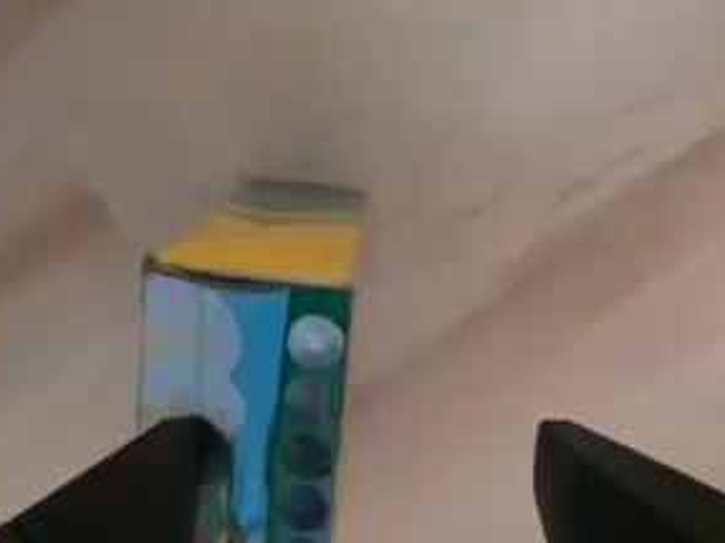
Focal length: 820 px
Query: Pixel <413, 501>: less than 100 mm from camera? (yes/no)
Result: no
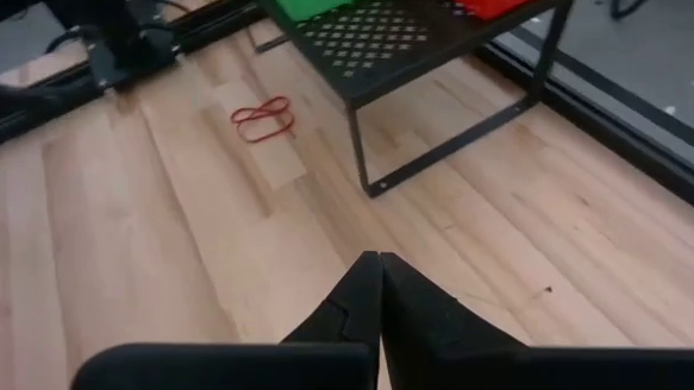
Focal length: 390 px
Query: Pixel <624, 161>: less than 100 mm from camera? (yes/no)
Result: no
